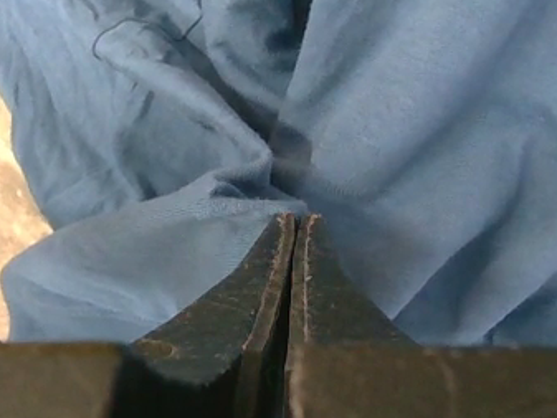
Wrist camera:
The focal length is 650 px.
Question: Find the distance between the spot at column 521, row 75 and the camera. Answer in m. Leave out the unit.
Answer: 0.175

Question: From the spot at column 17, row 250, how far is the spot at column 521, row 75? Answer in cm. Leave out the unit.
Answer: 24.8

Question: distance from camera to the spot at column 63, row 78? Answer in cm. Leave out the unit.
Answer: 26.5

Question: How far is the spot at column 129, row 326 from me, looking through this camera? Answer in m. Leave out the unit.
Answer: 0.245

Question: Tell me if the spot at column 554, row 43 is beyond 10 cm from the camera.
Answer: yes

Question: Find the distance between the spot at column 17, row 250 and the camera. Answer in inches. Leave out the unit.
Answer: 12.6

